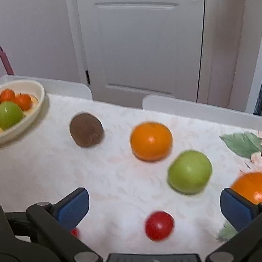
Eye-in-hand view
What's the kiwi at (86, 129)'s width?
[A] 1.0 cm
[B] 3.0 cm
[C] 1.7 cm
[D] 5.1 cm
[D]
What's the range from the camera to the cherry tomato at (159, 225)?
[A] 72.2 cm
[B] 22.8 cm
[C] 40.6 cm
[B]
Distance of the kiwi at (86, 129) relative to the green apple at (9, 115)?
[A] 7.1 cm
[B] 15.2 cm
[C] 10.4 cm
[B]
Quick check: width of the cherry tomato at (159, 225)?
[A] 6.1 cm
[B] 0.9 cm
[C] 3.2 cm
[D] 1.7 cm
[C]
